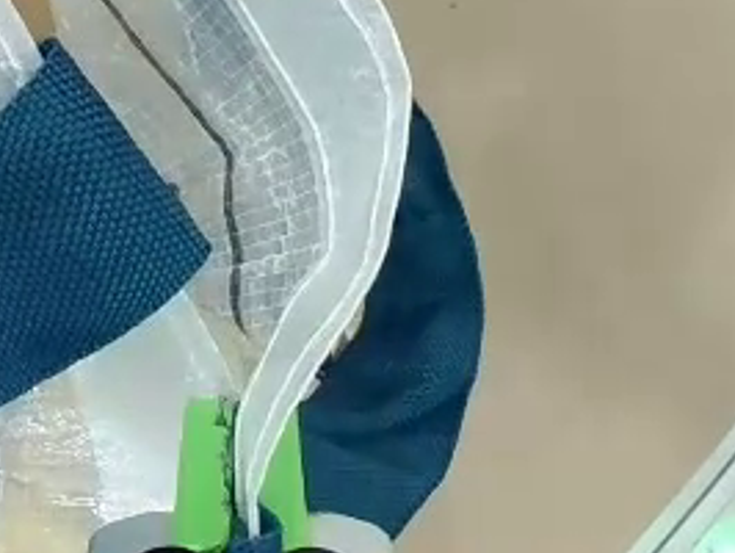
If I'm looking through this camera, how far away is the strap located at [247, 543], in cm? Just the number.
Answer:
11.1
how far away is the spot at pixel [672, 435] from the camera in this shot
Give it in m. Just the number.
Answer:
0.504
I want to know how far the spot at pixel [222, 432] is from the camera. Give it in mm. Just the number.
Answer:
126
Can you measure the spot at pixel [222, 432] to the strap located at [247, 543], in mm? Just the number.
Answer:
19
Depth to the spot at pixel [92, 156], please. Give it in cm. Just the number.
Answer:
10.5
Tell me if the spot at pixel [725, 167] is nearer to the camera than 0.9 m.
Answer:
yep
